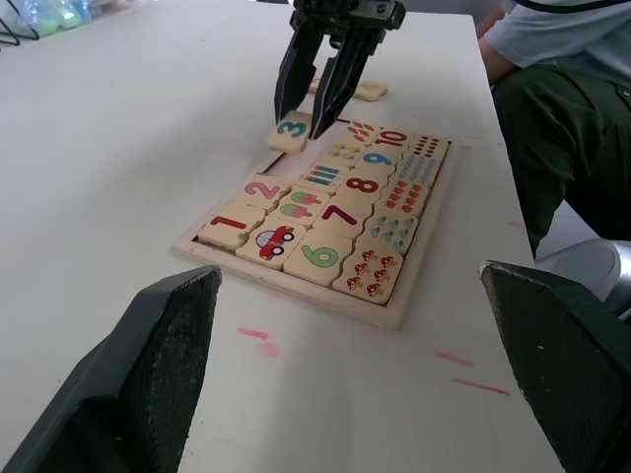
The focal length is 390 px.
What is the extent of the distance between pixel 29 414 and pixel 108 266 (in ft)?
0.253

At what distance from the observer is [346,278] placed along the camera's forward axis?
0.197 metres

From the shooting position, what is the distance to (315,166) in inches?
10.91

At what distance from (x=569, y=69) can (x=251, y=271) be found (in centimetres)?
84.7

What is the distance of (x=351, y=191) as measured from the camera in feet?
0.833

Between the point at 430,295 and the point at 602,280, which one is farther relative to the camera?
the point at 602,280

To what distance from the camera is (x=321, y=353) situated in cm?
16.9

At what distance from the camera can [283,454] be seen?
13.8cm

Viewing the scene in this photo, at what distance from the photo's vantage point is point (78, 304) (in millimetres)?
184

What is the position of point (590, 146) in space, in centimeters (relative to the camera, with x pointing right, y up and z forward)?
(47.8, 15.7, 67.3)

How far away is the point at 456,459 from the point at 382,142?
22.7 cm

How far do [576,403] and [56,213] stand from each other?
26.7cm

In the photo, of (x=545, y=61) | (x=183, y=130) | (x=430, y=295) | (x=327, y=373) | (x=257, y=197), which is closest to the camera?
(x=327, y=373)

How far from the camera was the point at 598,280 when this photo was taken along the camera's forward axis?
1.170 ft

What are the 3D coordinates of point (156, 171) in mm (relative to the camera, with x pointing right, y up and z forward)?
(-112, 45, 273)

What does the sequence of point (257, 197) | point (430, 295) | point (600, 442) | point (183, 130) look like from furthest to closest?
1. point (183, 130)
2. point (257, 197)
3. point (430, 295)
4. point (600, 442)

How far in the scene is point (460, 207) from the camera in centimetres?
25.3

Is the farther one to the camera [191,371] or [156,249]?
[156,249]

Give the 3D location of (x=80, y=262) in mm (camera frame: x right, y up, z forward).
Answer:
(-124, -14, 203)

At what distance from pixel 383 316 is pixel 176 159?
19.4 cm

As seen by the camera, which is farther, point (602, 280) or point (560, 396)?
point (602, 280)

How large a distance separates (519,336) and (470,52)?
0.636 metres

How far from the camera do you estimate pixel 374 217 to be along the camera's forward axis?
0.771ft
